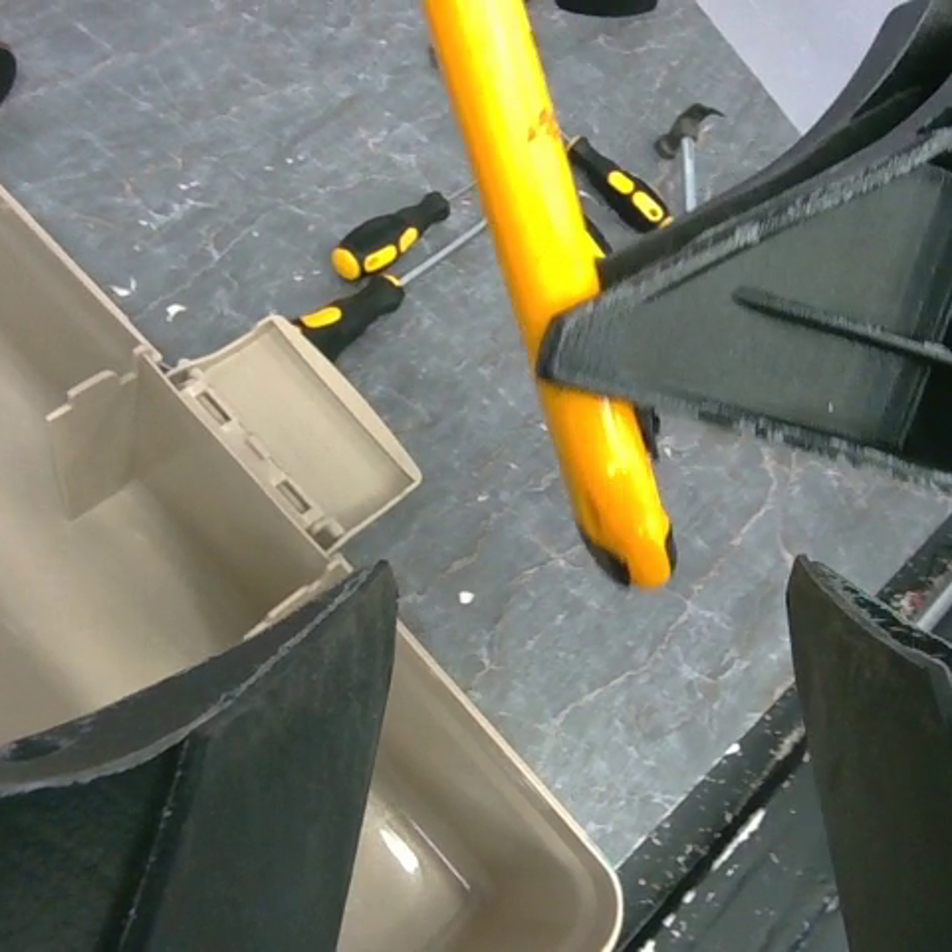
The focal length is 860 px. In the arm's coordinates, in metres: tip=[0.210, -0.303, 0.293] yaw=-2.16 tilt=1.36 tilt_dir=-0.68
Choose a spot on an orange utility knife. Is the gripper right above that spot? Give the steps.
Orange utility knife: at (582, 411)
Going straight down, the gripper lands at: (341, 777)
Error right in the image ~ -0.005 m (measured parallel to the ground, though from here the point appears right of the landing spot)
Error up in the image ~ 0.031 m
Image right, in the arm's axes = (cos(yaw), sin(yaw)) = (cos(-2.16), sin(-2.16)) = (-0.556, -0.831)
Image up, in the arm's axes = (-sin(yaw), cos(yaw)) = (0.831, -0.556)
Move = error right * image right + error up * image up = -0.005 * (-0.556, -0.831) + 0.031 * (0.831, -0.556) = (0.029, -0.013) m
Target = tip + move = (0.210, -0.303) + (0.029, -0.013) = (0.239, -0.316) m
Length of the move = sqrt(0.029**2 + (-0.013)**2) = 0.032 m
Lined up (within 0.02 m)? 0.032 >= 0.02, so no
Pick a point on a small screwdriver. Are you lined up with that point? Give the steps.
Small screwdriver: at (377, 242)
Going straight down, the gripper lands at: (341, 777)
Error right in the image ~ -0.021 m (measured parallel to the ground, though from here the point appears right of the landing spot)
Error up in the image ~ 0.267 m
Image right, in the arm's axes = (cos(yaw), sin(yaw)) = (cos(-2.16), sin(-2.16)) = (-0.556, -0.831)
Image up, in the arm's axes = (-sin(yaw), cos(yaw)) = (0.831, -0.556)
Move = error right * image right + error up * image up = -0.021 * (-0.556, -0.831) + 0.267 * (0.831, -0.556) = (0.234, -0.131) m
Target = tip + move = (0.210, -0.303) + (0.234, -0.131) = (0.444, -0.434) m
Length of the move = sqrt(0.234**2 + (-0.131)**2) = 0.268 m
Lined up (within 0.02 m)? 0.268 >= 0.02, so no
